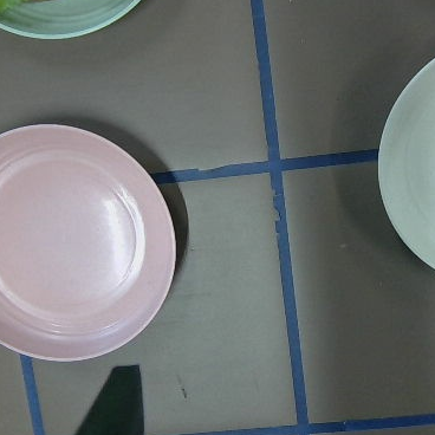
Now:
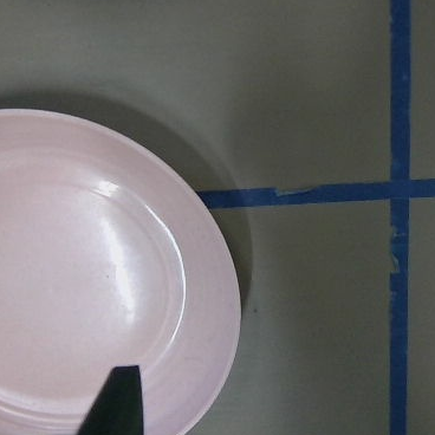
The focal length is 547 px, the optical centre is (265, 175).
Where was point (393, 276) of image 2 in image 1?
[276, 222]
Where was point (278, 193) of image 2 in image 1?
[199, 172]
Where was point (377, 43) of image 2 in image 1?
[250, 77]
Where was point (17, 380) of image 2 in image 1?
[43, 302]
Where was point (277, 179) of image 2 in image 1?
[198, 162]
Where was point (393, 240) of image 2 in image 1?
[274, 199]
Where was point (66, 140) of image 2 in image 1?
[70, 143]
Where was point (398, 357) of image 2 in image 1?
[288, 279]
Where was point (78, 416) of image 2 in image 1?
[82, 327]
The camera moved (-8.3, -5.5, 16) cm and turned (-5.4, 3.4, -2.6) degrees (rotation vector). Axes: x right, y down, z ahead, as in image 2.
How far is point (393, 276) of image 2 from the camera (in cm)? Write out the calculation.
Same point in image 1: (276, 222)
Lens distortion: small
With the camera's turn undone = (276, 222) rotated by (5.4, -3.4, 2.6) degrees = (243, 170)
Parallax in x = 243 - 393 = -150 px
Pixels from centre = 243 - 265 = -22 px
Depth = (focal length · move right - pixels from centre · move ahead) / parallax = (547 · (-8.3) - (-22) · 16) / (-150) = (-4540.1 - (-352)) / (-150) = -4188.1 / (-150) = 27.9 cm
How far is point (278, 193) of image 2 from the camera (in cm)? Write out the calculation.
Same point in image 1: (199, 172)
Lens distortion: small
With the camera's turn undone = (199, 172) rotated by (5.4, -3.4, 2.6) degrees = (167, 116)
Parallax in x = 167 - 278 = -111 px
Pixels from centre = 167 - 265 = -98 px
Depth = (focal length · move right - pixels from centre · move ahead) / parallax = (547 · (-8.3) - (-98) · 16) / (-111) = (-4540.1 - (-1568)) / (-111) = -2972.1 / (-111) = 26.8 cm
